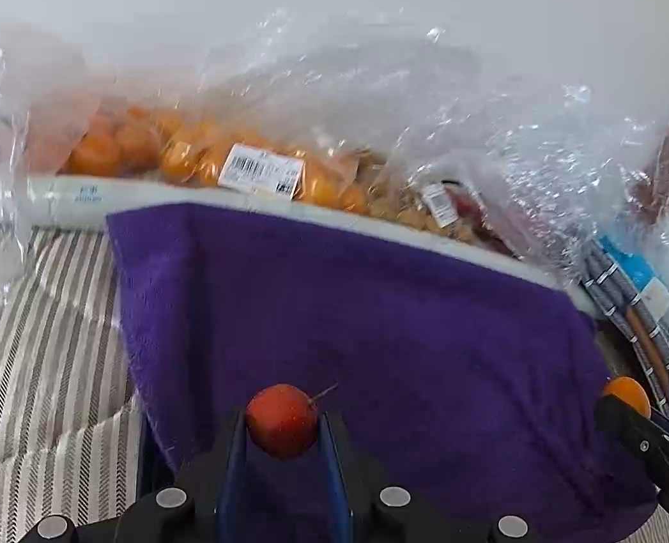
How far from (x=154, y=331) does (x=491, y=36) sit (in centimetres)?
40.6

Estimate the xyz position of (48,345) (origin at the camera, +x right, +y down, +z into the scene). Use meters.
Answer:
(-0.137, 0.032, 0.151)

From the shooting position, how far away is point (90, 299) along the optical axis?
181 millimetres

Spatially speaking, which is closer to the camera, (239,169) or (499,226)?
(239,169)

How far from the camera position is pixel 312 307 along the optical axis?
22.5 cm

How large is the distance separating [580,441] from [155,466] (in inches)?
10.83

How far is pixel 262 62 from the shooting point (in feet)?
0.96

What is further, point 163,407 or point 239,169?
point 239,169

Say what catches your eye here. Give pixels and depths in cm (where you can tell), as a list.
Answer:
- small red fruit (282, 420): 10.9 cm
- purple towel (351, 327): 22.7 cm
- orange (629, 392)

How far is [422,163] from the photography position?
0.33m

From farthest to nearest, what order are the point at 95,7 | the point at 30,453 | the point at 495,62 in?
the point at 495,62
the point at 95,7
the point at 30,453

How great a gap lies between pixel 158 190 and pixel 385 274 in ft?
0.50

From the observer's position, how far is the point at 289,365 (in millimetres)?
192

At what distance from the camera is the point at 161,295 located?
15.8 centimetres

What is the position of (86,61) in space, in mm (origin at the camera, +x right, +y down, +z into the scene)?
(-203, -193, 256)

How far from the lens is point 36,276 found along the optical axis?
176 mm

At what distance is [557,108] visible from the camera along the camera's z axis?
0.988 ft

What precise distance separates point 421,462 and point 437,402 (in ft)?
0.14
